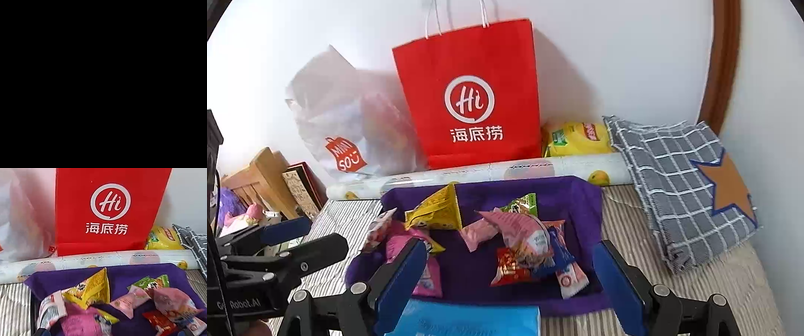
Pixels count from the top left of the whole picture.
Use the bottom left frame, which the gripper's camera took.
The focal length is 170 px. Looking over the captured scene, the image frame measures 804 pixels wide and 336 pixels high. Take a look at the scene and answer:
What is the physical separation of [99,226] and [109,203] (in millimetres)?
60

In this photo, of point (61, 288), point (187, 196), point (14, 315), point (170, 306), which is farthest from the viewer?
point (187, 196)

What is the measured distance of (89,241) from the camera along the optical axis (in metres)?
0.406

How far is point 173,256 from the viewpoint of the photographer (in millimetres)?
432

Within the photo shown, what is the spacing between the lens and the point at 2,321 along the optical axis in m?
0.265

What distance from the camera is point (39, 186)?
39.0cm

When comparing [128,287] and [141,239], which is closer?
[128,287]

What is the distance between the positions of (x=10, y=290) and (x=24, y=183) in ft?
0.828

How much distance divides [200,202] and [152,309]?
0.429 metres

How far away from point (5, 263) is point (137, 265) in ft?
0.955

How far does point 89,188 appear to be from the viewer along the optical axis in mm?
328

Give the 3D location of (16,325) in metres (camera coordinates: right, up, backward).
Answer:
(-0.160, -0.124, -0.266)

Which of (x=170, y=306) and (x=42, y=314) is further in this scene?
(x=170, y=306)

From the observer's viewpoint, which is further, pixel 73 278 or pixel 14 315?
pixel 73 278

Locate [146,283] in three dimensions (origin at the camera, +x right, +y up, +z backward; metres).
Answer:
(0.088, -0.064, -0.350)

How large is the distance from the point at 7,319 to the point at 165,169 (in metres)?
0.427

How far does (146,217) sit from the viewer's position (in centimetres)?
39.0

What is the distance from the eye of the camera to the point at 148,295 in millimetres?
316

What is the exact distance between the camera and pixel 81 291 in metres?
0.276

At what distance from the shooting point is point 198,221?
22.87 inches

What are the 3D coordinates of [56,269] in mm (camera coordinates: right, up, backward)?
(-95, -33, -341)

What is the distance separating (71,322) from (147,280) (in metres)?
0.194

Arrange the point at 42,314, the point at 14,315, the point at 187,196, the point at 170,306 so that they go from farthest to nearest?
1. the point at 187,196
2. the point at 14,315
3. the point at 170,306
4. the point at 42,314
